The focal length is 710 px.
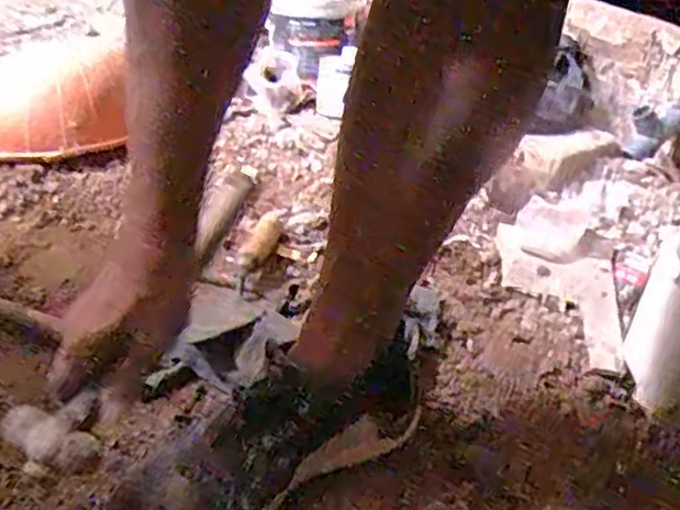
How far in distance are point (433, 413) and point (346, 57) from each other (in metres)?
0.705

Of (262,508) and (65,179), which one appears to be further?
(65,179)

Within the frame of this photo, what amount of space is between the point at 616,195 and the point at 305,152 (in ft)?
1.501

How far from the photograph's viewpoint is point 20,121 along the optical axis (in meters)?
1.014

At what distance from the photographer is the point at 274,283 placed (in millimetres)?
831

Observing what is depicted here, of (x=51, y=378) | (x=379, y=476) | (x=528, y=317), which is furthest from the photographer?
(x=528, y=317)

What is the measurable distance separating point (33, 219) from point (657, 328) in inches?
30.77

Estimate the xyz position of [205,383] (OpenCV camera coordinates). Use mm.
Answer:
(-131, 125, 687)

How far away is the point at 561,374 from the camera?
732 mm

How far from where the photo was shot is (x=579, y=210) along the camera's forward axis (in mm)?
950

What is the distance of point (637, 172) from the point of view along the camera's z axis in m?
1.015

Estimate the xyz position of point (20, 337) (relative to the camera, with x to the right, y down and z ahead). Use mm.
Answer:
(-346, 90, 764)

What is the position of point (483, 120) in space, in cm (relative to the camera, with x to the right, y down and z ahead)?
(10.8, -10.1, 52.9)

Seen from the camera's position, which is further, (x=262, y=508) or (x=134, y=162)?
(x=134, y=162)

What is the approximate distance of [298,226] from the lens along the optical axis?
91.6 centimetres

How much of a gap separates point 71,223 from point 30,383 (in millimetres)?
291

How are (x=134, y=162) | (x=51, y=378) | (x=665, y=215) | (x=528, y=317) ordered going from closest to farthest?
(x=51, y=378) < (x=528, y=317) < (x=665, y=215) < (x=134, y=162)

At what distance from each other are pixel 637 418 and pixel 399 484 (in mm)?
298

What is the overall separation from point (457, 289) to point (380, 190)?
349 millimetres

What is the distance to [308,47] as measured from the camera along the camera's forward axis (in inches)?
48.61

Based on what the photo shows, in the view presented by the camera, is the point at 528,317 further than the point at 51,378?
Yes

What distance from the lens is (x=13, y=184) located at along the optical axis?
38.82 inches

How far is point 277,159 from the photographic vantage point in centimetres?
108.2
